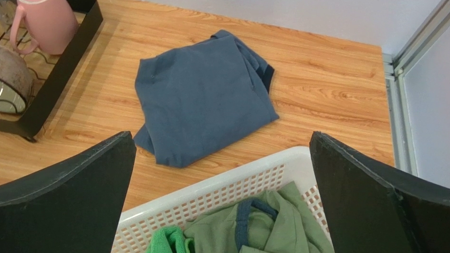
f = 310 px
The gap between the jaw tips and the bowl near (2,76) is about 40.4 centimetres.
